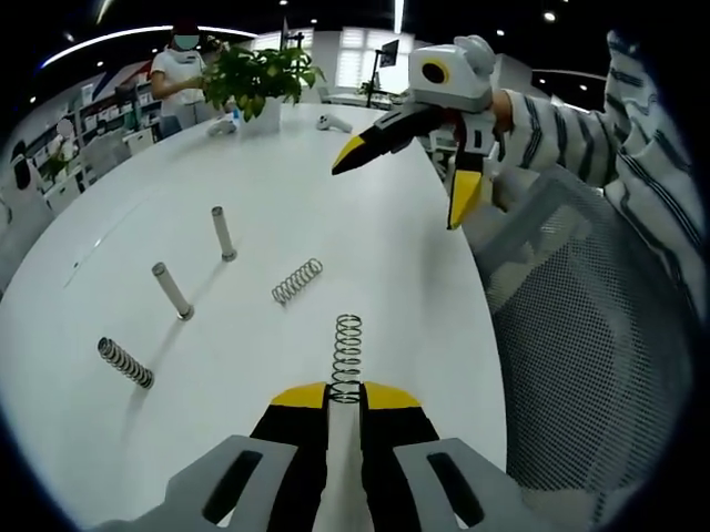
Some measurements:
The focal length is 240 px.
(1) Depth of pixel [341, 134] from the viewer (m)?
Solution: 0.643
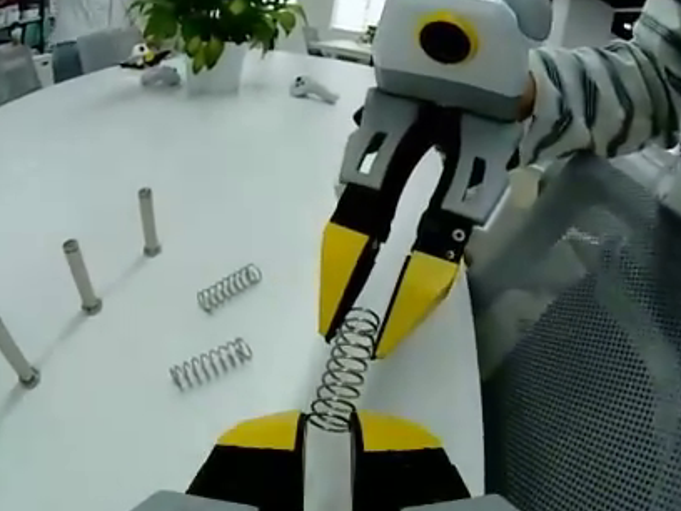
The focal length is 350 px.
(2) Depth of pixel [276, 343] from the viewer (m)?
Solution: 0.228
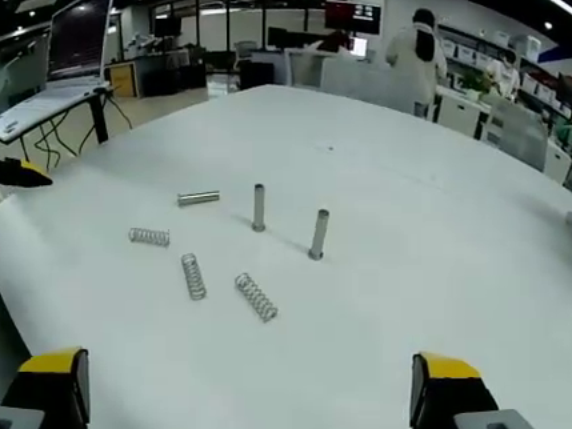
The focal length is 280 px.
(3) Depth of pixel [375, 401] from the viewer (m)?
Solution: 0.181
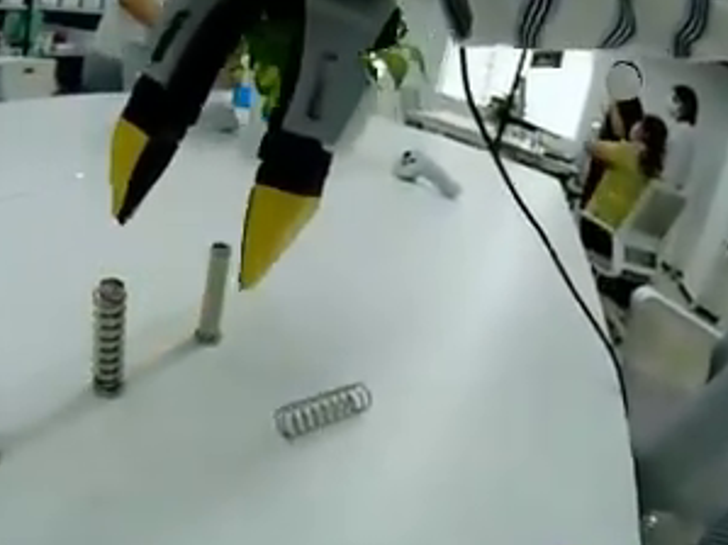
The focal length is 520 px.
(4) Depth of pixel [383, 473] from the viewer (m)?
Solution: 0.228
